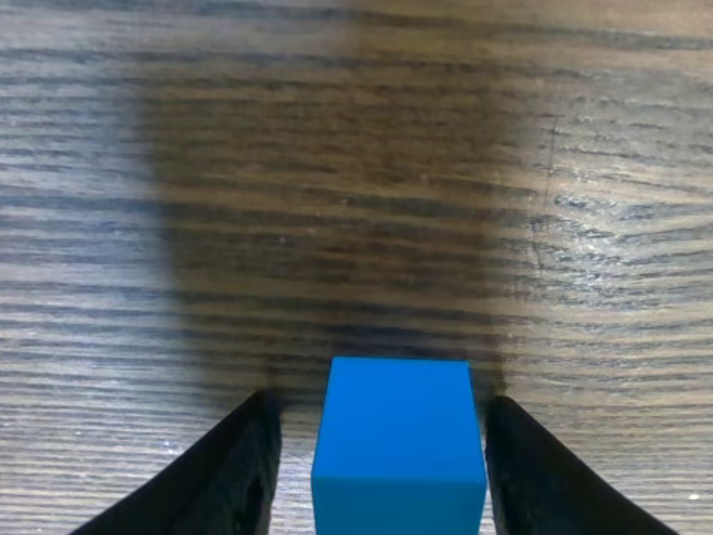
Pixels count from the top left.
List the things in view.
A blue block, two dark gripper fingers and a wood-grain surface.
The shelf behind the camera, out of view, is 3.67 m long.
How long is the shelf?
3.67 m
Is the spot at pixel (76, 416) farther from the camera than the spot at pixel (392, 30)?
yes
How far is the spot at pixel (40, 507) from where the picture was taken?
12.0 cm
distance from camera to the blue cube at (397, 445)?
7.4 cm
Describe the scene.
A blue block sits between two dark gripper fingers at the bottom of the view. Beneath them is a brown wood-grain surface with a broad shadow across it and some glare on the right.
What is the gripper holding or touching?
Apparently a blue block
